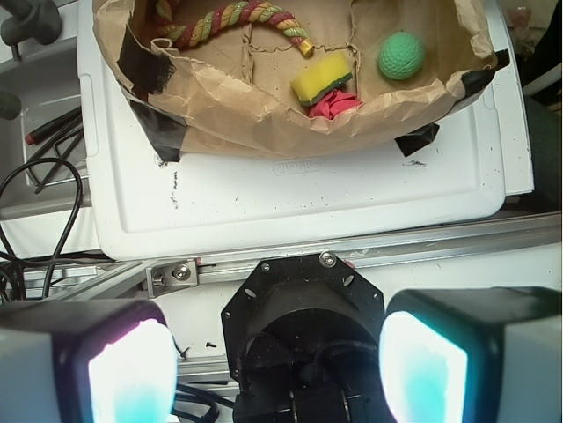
In terms of distance from the camera, does the red wad located at 334,102 exceed point 232,186? Answer yes or no.
no
Can you tell if point 191,331 is more than 20 centimetres away from the camera? Answer yes or no.
yes
Quick one: depth of point 439,146 in centimetres?
roughly 29 centimetres
What's the z-distance of point 181,156 from the camera in centimetres?
roughly 30 centimetres
Could you estimate how far point 347,25 is from the camera in centimetres?
roughly 27 centimetres
